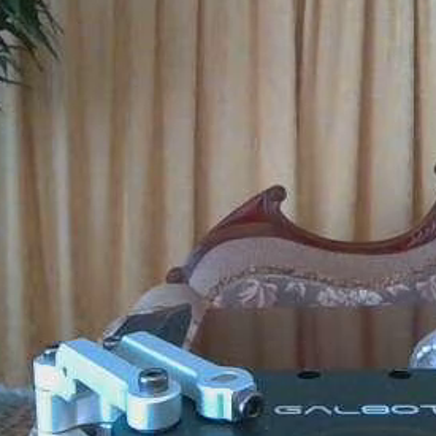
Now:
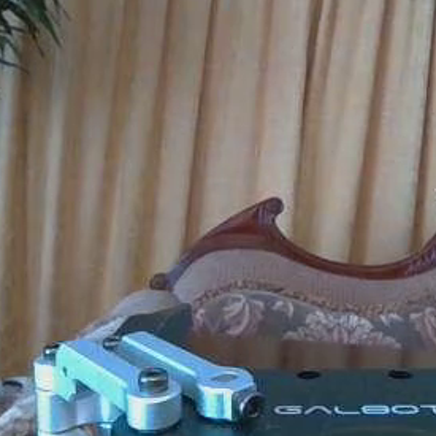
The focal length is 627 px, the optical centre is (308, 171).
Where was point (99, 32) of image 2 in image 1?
[92, 42]
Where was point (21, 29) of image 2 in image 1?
[18, 47]
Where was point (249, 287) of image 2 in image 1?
[261, 272]
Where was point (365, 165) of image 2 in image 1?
[361, 147]
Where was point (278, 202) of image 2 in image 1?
[280, 189]
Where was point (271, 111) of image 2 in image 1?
[266, 103]
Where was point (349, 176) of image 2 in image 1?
[347, 159]
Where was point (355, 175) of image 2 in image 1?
[353, 157]
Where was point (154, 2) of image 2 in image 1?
[143, 8]
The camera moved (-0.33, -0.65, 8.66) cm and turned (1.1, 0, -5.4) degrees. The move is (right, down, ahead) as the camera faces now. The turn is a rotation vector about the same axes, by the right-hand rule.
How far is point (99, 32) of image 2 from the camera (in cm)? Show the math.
Same point in image 1: (92, 42)
Lens distortion: small
With the camera's turn undone = (92, 42) rotated by (-1.1, 0, 5.4) degrees = (105, 35)
Shift in x = 105 - 99 = 6 px, too small to triangulate
Depth ~ 238.7 cm
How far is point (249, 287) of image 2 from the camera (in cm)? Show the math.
Same point in image 1: (261, 272)
Lens distortion: small
With the camera's turn undone = (261, 272) rotated by (-1.1, 0, 5.4) degrees = (251, 279)
Shift in y = 279 - 287 = -8 px, too small to triangulate
Depth ~ 167.9 cm
